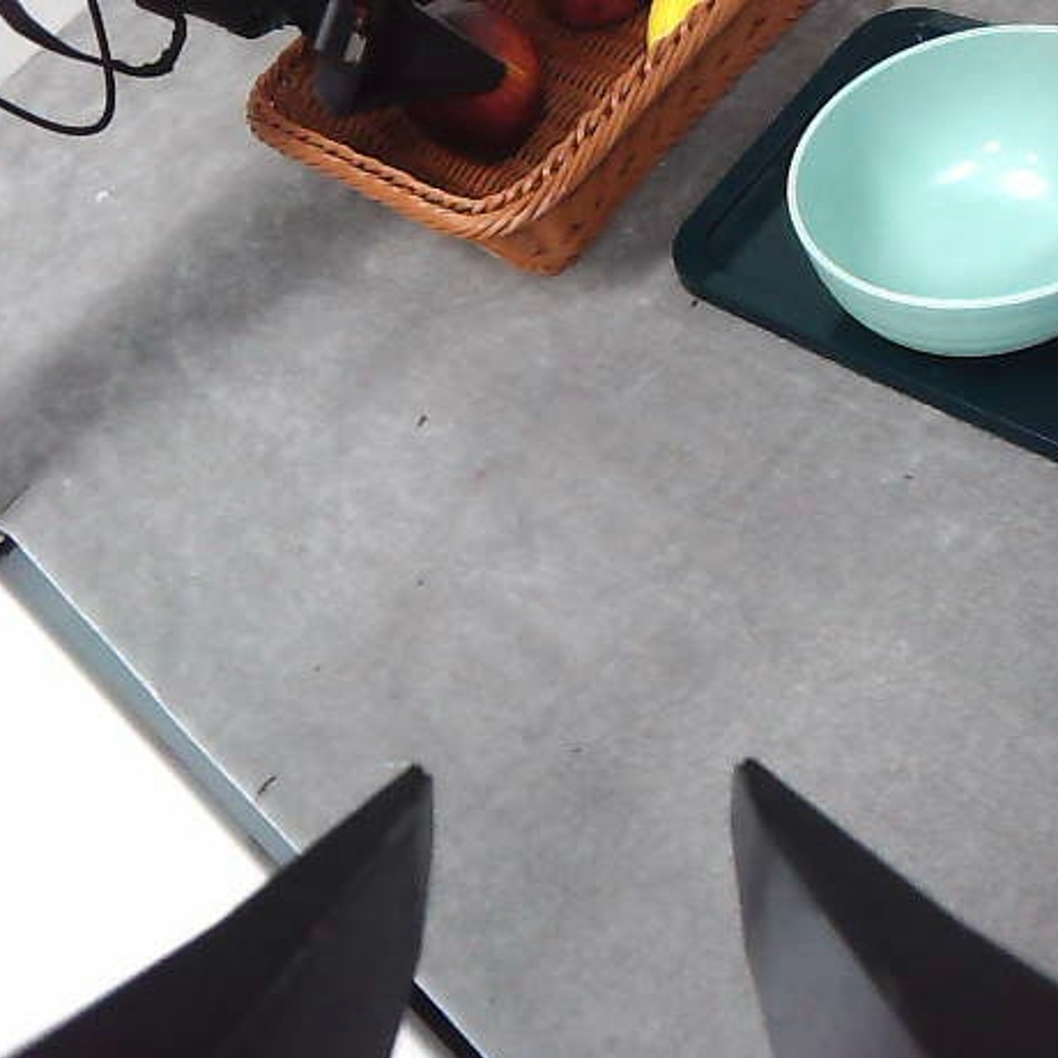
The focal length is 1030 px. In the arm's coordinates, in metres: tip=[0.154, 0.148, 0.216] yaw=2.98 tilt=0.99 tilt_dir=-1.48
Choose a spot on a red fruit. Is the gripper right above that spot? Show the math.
Red fruit: at (484, 125)
Going straight down, the gripper lands at: (835, 1035)
Error right in the picture ≈ -0.098 m
Error up in the picture ≈ 0.364 m
Picture right, in the arm's axes = (cos(yaw), sin(yaw)) = (cos(2.98), sin(2.98)) = (-0.987, 0.161)
Picture up, in the arm's axes = (-sin(yaw), cos(yaw)) = (-0.161, -0.987)
Move = error right × picture right + error up × picture up = -0.098 × (-0.987, 0.161) + 0.364 × (-0.161, -0.987) = (0.038, -0.375) m
Target = tip + move = (0.154, 0.148) + (0.038, -0.375) = (0.192, -0.227) m
Length of the move = √(0.038² + (-0.375)²) = 0.377 m
Lined up (within 0.02 m)? 0.377 ≥ 0.02, so no
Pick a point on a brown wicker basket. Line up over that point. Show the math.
Brown wicker basket: at (622, 102)
Going straight down, the gripper lands at: (835, 1035)
Error right in the picture ≈ -0.028 m
Error up in the picture ≈ 0.315 m
Picture right, in the arm's axes = (cos(yaw), sin(yaw)) = (cos(2.98), sin(2.98)) = (-0.987, 0.161)
Picture up, in the arm's axes = (-sin(yaw), cos(yaw)) = (-0.161, -0.987)
Move = error right × picture right + error up × picture up = -0.028 × (-0.987, 0.161) + 0.315 × (-0.161, -0.987) = (-0.023, -0.315) m
Target = tip + move = (0.154, 0.148) + (-0.023, -0.315) = (0.131, -0.167) m
Length of the move = √((-0.023)² + (-0.315)²) = 0.316 m
Lined up before the move (within 0.02 m)? 0.316 ≥ 0.02, so no
